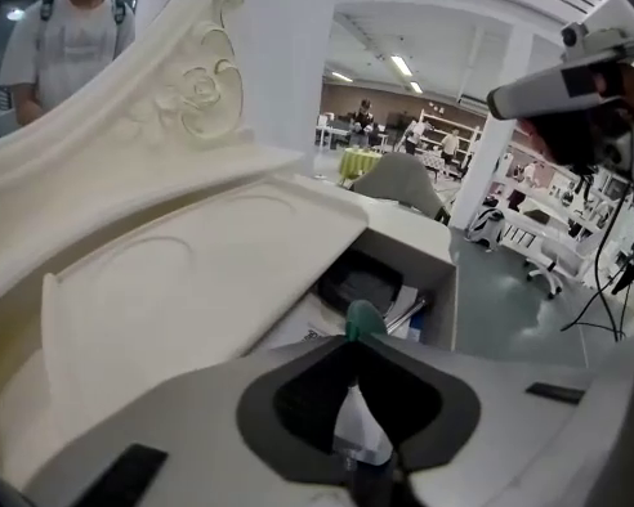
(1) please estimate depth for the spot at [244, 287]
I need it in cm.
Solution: About 10.9 centimeters.
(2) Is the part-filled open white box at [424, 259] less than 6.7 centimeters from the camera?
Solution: No.
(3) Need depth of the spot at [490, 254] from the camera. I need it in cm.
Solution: About 138.5 centimeters.
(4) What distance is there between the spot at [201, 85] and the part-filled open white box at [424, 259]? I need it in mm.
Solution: About 376 millimeters.
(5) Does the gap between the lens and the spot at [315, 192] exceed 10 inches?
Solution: No.
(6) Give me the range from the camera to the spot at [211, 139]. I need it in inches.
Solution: About 10.9 inches.
